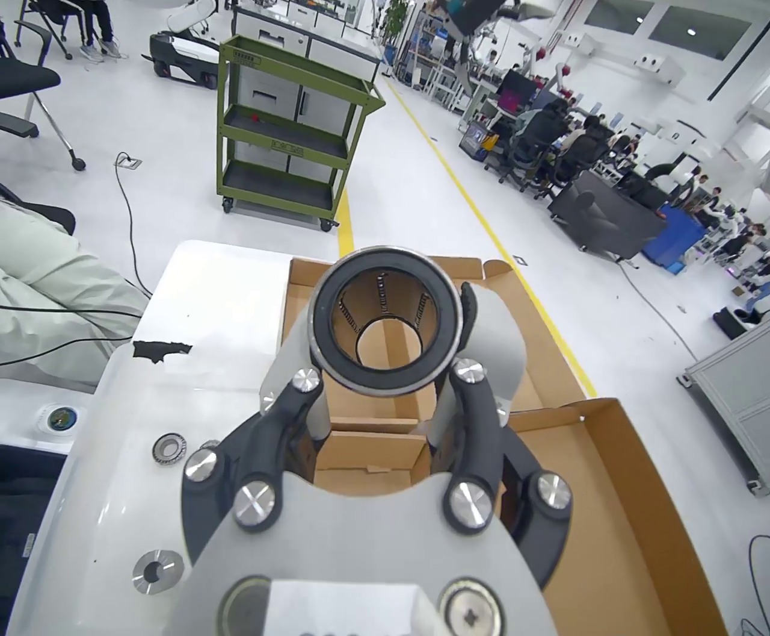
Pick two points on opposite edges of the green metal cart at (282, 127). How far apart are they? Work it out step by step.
True span: about 74.3 cm
Edges: (255, 203), (308, 59)
Span in pixels = sqrt((308 - 255)^2 + (203 - 59)^2) = 153 px
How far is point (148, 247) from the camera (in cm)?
126.6
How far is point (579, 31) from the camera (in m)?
4.464
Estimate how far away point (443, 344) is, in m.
0.094
